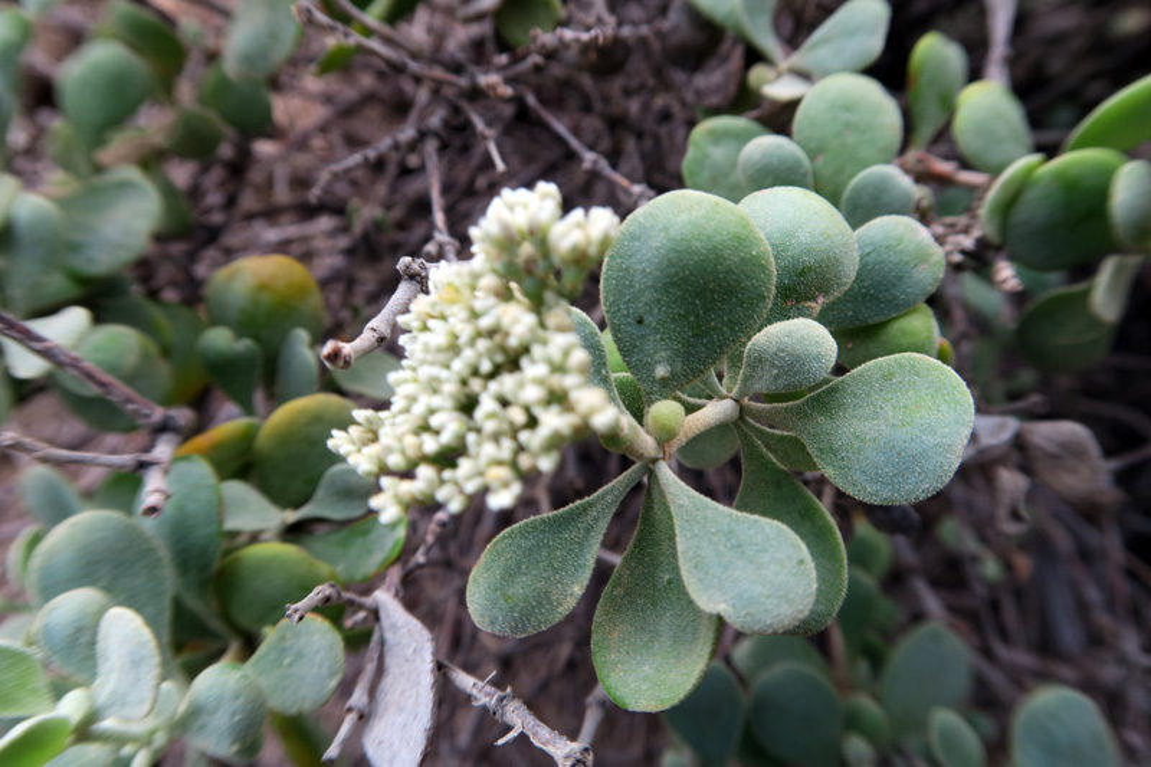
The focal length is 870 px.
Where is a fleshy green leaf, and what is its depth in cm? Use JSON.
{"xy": [649, 620], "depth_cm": 11.9}
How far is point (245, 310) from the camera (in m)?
0.180
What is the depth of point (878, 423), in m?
0.115
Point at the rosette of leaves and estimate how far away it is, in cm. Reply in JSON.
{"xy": [774, 525], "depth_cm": 10.8}
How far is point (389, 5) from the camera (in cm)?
19.0
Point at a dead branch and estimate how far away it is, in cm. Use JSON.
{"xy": [590, 156], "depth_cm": 17.5}
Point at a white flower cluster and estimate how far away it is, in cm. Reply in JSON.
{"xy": [487, 367], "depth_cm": 10.1}
